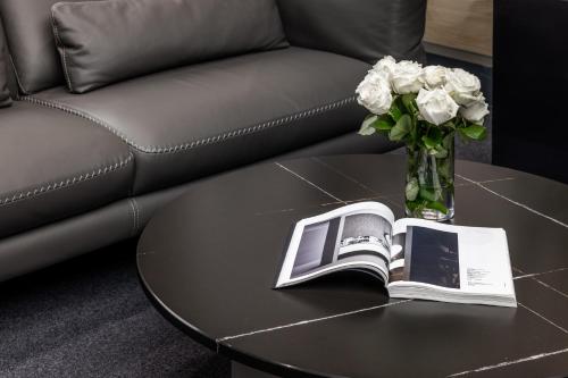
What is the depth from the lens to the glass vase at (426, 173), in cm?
259.9
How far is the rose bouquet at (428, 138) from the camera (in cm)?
252.4
